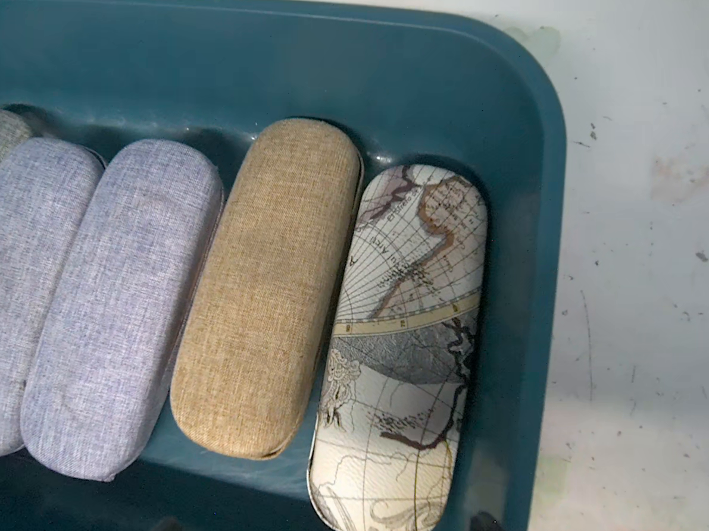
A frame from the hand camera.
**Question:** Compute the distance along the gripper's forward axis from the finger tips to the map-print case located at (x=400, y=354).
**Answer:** 3.2 inches

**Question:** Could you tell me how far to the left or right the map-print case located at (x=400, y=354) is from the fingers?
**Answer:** Right by 1.4 inches

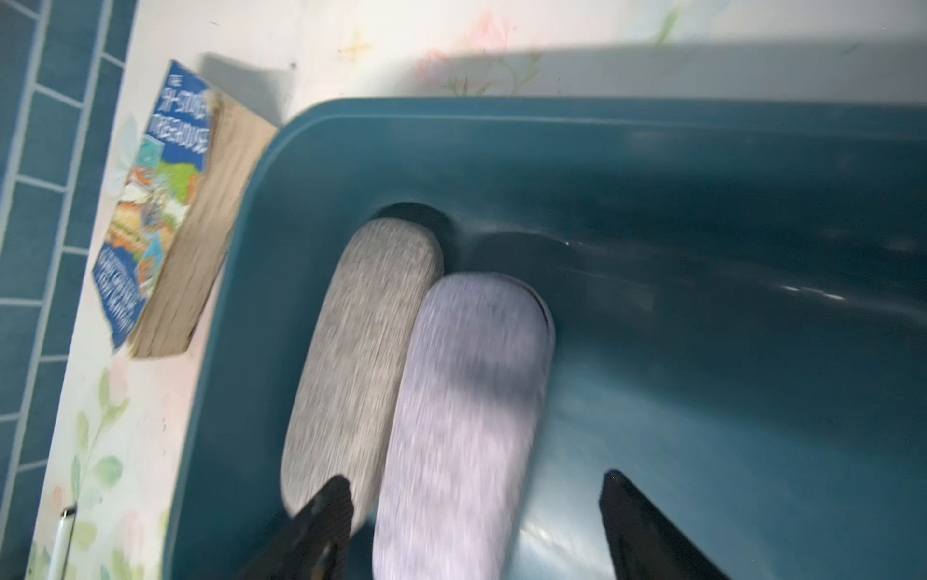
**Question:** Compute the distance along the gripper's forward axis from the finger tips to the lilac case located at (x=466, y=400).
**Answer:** 1.6 inches

